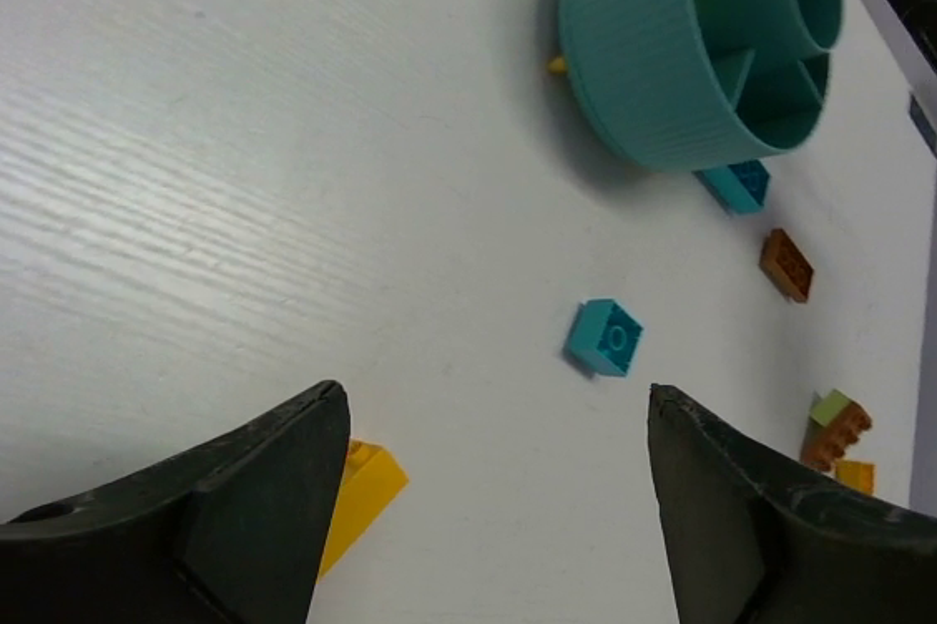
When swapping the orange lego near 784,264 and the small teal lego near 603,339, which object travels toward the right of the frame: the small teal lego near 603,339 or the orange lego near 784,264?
The small teal lego
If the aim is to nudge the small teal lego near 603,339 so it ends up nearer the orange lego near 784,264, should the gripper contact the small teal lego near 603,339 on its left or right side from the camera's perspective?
Left
